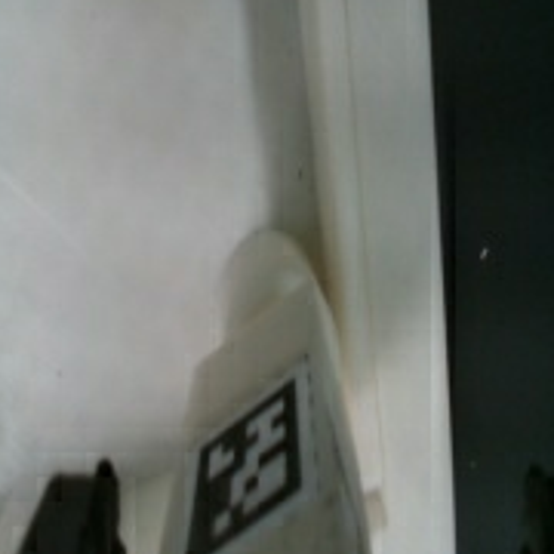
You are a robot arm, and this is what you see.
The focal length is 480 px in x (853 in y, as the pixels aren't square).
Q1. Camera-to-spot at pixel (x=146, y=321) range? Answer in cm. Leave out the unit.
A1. 14.6

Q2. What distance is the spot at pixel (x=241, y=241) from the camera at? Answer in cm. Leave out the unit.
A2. 14.6

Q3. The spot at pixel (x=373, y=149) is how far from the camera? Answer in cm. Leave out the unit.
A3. 12.1

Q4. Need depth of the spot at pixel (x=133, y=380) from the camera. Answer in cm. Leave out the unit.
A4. 14.8

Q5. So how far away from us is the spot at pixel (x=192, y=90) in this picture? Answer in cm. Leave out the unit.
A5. 13.7

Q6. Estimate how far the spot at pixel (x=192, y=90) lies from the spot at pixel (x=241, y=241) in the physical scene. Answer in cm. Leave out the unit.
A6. 2.9

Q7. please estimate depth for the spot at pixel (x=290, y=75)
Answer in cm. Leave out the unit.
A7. 14.0

